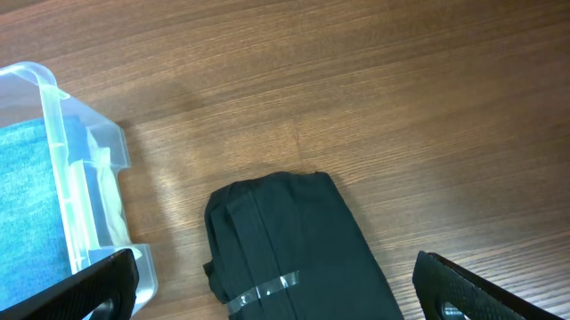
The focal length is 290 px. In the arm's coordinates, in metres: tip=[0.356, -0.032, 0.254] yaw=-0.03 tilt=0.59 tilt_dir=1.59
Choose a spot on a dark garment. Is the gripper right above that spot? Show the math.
Dark garment: at (281, 227)
Spot straight below the gripper: (290, 223)
Gap right in the image ~ -0.009 m
Gap up in the image ~ -0.004 m
Image right, in the arm's axes = (cos(yaw), sin(yaw)) = (cos(-0.03), sin(-0.03)) = (1.000, -0.030)
Image up, in the arm's axes = (-sin(yaw), cos(yaw)) = (0.030, 1.000)
Move = gap right * image right + gap up * image up = -0.009 * (1.000, -0.030) + (-0.004) * (0.030, 1.000) = (-0.009, -0.004) m
Target = tip + move = (0.356, -0.032) + (-0.009, -0.004) = (0.347, -0.036) m
Length of the move = sqrt((-0.009)**2 + (-0.004)**2) = 0.010 m
Lined up (within 0.02 m)? 0.010 < 0.02, so yes
